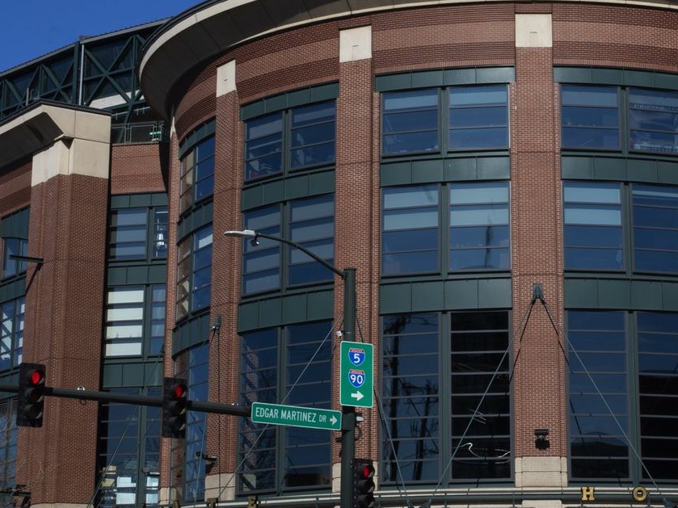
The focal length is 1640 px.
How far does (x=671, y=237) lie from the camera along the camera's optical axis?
44.7 m

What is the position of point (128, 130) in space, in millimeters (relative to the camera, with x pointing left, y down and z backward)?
(7498, -4447, -59701)

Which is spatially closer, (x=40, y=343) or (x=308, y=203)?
(x=308, y=203)

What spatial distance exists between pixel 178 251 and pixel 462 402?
1287cm

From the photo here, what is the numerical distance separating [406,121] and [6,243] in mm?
20645

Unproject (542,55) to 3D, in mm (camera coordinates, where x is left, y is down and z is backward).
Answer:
(-5642, -5523, -45188)

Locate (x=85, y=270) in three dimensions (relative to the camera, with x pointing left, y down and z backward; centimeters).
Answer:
(859, 56, -5707)

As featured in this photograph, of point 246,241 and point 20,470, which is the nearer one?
point 246,241

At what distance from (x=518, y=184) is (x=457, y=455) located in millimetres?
7469

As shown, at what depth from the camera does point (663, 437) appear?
43131 mm

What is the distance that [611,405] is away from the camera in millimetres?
42946

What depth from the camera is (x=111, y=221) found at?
5834 centimetres

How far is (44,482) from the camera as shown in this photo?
55.2 meters

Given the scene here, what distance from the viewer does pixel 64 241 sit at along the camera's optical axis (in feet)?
186

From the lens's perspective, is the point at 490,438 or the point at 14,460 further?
the point at 14,460

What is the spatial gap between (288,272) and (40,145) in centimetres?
1609

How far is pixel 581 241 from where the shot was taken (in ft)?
145

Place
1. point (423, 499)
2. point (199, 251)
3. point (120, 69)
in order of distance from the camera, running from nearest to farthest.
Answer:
point (423, 499) → point (199, 251) → point (120, 69)

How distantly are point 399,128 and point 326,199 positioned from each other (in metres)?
2.89

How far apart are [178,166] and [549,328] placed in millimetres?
15236

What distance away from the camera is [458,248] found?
146ft

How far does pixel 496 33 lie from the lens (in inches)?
1790

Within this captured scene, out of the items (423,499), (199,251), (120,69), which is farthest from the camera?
(120,69)
